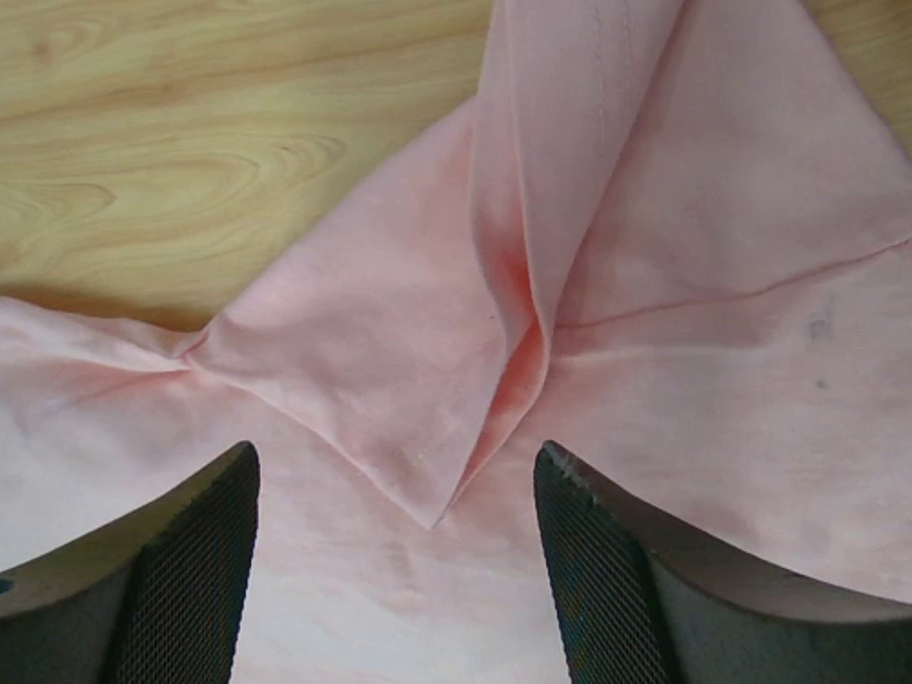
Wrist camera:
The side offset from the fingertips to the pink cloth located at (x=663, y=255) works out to 2.7 in to the right.
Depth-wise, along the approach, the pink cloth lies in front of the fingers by 2.4 in.
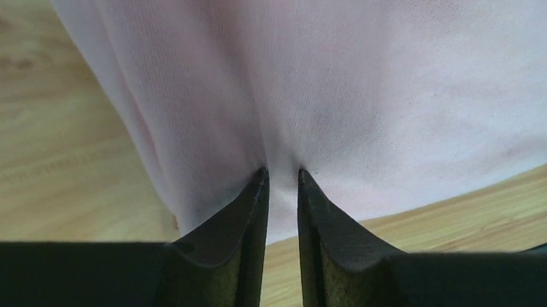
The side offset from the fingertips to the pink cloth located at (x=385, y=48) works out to 1.4 in to the right.
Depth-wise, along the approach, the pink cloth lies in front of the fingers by 0.8 in.
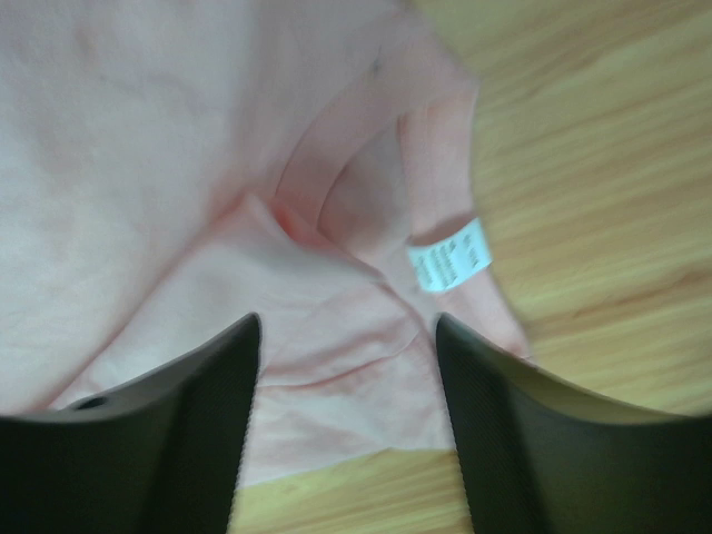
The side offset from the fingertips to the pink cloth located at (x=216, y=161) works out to 2.0 in to the left.
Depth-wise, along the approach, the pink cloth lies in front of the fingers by 2.3 in.
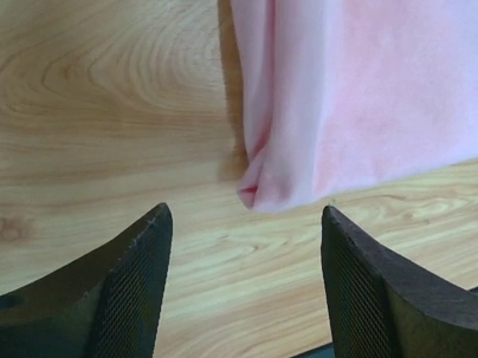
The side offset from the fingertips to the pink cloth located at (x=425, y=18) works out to 2.7 in to the right.
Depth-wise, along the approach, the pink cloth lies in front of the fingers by 2.9 in.
